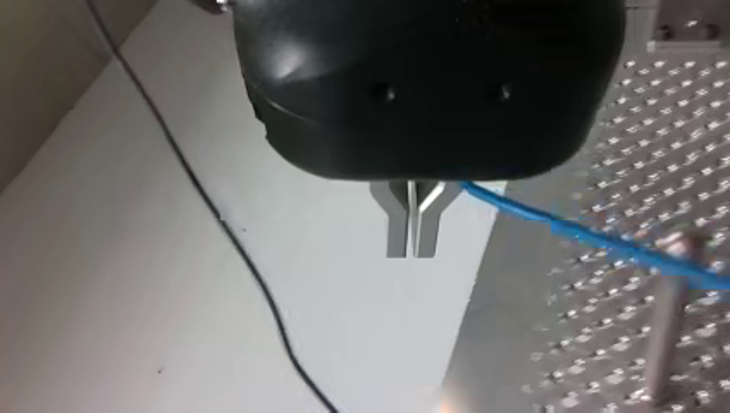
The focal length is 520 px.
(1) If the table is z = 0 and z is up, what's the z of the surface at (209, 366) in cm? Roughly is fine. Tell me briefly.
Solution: The surface at (209, 366) is 0 centimetres above the table.
